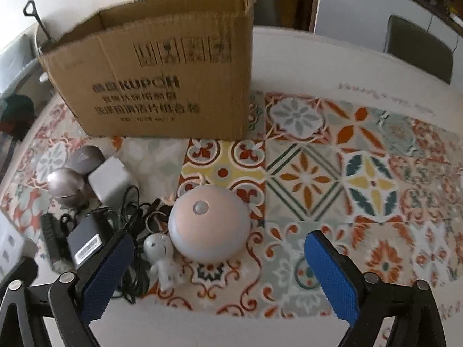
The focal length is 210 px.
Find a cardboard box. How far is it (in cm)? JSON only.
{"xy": [163, 65], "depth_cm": 16.1}
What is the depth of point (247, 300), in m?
0.16
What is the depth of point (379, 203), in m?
0.19
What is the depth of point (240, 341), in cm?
13.8
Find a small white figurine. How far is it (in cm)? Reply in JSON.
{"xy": [158, 246], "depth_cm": 16.3}
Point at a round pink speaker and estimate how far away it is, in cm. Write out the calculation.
Position in the image: (210, 217)
Endpoints: (171, 211), (247, 237)
Size in pixels = √((247 - 171)² + (237 - 211)²) = 80 px
Real size ≈ 6.7 cm
Depth = focal length · real size / size in pixels = 210 · 6.7 / 80 = 17.6 cm
